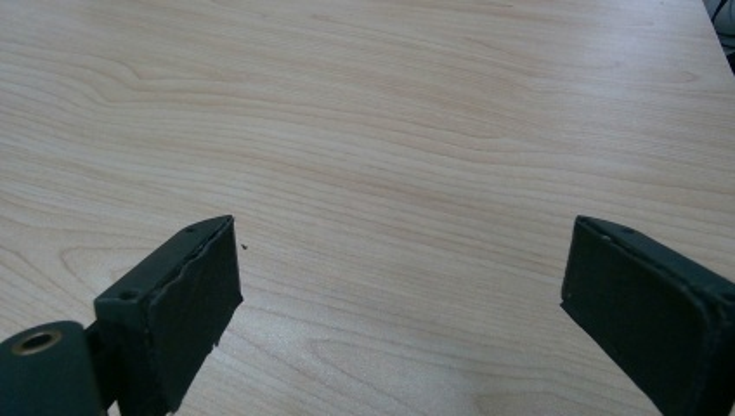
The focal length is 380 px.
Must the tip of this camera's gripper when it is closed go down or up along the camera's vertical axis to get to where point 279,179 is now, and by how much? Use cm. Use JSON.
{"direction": "up", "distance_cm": 2.0}

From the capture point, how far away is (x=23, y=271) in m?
0.154

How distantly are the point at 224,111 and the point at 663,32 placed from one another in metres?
0.298

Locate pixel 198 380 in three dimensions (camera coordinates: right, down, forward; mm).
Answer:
(-57, 58, 126)

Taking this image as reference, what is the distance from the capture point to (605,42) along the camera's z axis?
0.253 meters

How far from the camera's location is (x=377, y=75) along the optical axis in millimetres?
233

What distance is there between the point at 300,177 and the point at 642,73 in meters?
0.219

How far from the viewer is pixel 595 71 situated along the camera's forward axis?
232mm

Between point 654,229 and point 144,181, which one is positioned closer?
point 654,229

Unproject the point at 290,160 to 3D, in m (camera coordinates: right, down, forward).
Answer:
(-0.038, -0.024, 0.189)

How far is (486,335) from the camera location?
0.134 metres

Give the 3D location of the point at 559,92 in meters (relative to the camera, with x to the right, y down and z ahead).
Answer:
(0.113, -0.067, 0.220)

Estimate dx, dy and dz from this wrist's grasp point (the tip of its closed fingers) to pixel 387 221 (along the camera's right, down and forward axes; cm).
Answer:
(0.0, -0.1, 5.3)

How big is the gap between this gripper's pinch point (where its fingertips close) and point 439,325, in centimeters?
4.7

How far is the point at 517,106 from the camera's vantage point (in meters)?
0.212

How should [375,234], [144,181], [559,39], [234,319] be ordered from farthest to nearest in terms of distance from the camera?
[559,39] > [144,181] > [375,234] > [234,319]

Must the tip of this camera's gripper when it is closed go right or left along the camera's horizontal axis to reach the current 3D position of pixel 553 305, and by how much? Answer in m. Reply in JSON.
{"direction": "right", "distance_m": 0.061}

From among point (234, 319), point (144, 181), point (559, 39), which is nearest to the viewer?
point (234, 319)

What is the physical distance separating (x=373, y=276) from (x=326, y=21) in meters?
0.209

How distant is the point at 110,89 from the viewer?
230 millimetres

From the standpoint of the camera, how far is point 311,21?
10.85 inches

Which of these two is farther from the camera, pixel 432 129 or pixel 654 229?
pixel 432 129

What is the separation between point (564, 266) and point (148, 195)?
0.187m

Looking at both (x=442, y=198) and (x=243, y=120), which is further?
(x=243, y=120)

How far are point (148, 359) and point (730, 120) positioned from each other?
0.928ft

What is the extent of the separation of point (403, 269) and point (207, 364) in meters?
0.079

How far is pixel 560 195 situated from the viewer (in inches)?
6.82
